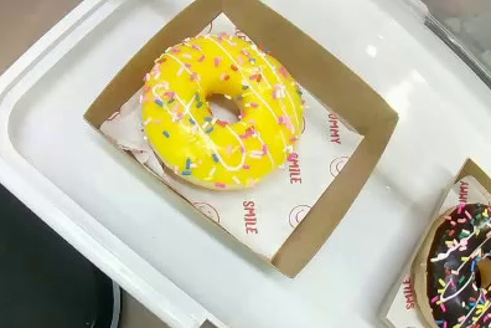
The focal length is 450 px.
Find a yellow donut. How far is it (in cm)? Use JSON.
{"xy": [215, 152], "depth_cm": 22.9}
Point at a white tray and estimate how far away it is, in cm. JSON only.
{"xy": [172, 262], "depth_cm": 24.5}
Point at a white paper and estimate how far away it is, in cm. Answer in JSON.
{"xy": [260, 214], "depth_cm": 25.5}
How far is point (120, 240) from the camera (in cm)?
24.3
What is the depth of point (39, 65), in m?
0.24
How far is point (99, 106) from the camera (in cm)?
23.4
